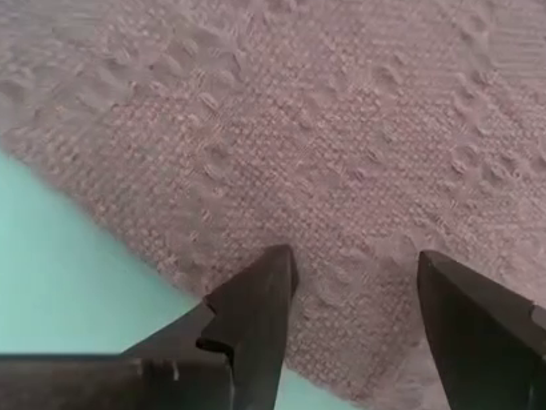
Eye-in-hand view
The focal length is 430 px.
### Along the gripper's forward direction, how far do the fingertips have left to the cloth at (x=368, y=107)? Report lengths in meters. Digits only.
0.020

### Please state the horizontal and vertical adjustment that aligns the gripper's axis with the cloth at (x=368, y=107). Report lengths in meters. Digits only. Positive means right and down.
0.006, -0.037

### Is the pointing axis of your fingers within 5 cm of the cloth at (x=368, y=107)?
Yes.

